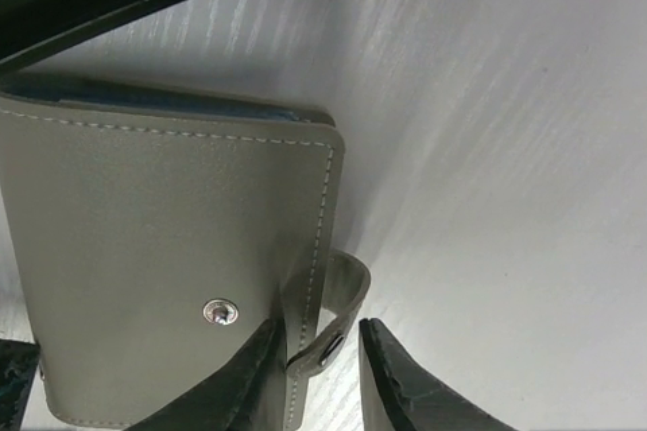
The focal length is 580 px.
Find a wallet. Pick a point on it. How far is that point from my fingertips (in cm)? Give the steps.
Where the fingertips would meet: at (321, 329), depth: about 15.0 cm
Wallet: at (169, 186), depth: about 13.0 cm
Ahead = object depth - fingertip depth = 13.0 - 15.0 = -2.0 cm
Right of the fingertips: about -3.4 cm
Down from the fingertips: about -3.4 cm
Straight-line distance = sqrt(ahead^2 + right^2 + down^2) = sqrt((-2.0)^2 + (-3.4)^2 + (-3.4)^2) = 5.2 cm
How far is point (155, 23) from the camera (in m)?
0.126
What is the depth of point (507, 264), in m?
0.182
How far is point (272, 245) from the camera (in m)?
0.141
